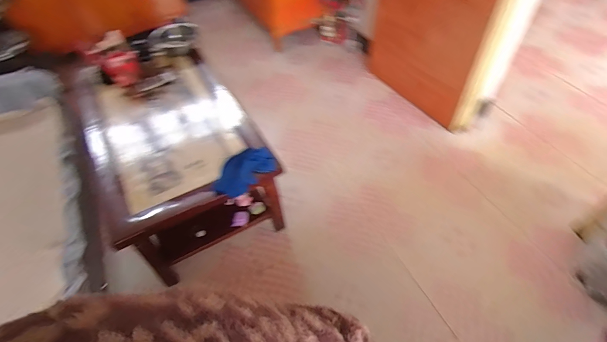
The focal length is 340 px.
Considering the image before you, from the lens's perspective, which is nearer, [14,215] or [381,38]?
[14,215]

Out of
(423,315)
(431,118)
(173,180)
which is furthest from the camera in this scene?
(431,118)

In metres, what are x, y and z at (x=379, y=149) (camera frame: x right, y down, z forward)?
(0.423, -0.117, 1.891)

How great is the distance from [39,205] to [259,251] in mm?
912

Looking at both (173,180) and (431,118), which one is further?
(431,118)

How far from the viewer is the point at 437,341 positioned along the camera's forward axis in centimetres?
125.3

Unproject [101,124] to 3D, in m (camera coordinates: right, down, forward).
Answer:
(-0.814, -0.187, 1.371)

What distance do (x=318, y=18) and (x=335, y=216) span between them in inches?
58.23

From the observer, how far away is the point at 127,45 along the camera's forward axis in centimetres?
154.2

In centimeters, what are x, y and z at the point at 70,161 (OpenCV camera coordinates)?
(-97.6, -4.1, 142.5)

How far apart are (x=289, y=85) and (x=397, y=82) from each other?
703 millimetres

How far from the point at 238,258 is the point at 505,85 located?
1956mm

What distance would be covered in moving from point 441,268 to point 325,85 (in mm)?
1322

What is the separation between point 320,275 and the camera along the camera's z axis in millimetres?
1456

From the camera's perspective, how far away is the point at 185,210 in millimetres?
1158

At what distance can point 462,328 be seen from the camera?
1268 millimetres

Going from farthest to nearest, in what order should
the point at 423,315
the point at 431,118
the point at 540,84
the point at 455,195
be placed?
the point at 540,84 > the point at 431,118 > the point at 455,195 > the point at 423,315

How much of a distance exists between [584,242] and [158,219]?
5.406ft

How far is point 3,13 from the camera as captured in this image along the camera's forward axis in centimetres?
172.5

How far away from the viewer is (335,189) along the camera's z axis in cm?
171.6

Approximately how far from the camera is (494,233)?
151.4 cm

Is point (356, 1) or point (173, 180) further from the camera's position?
point (356, 1)

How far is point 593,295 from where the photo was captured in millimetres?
1272
